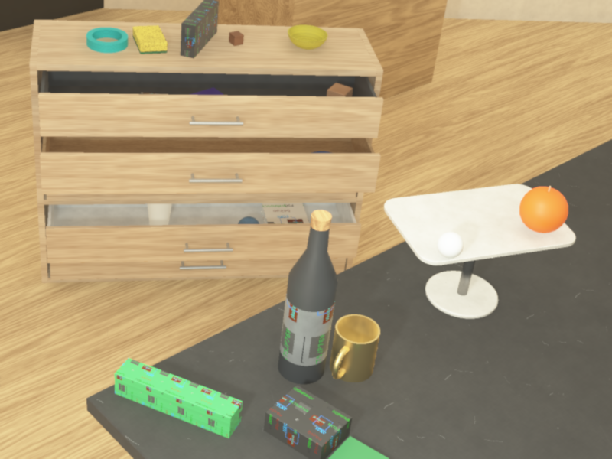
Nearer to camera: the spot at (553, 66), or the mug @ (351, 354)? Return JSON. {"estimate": "mug @ (351, 354)"}
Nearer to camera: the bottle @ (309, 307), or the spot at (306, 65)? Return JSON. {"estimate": "bottle @ (309, 307)"}
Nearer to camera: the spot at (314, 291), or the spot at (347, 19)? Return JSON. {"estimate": "spot at (314, 291)"}
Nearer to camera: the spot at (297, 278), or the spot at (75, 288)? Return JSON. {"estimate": "spot at (297, 278)"}
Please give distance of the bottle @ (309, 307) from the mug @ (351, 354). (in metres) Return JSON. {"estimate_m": 0.13}
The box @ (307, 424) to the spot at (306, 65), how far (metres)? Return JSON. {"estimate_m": 1.36}
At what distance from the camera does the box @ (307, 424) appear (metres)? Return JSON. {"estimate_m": 1.51}
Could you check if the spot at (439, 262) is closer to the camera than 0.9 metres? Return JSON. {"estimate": false}
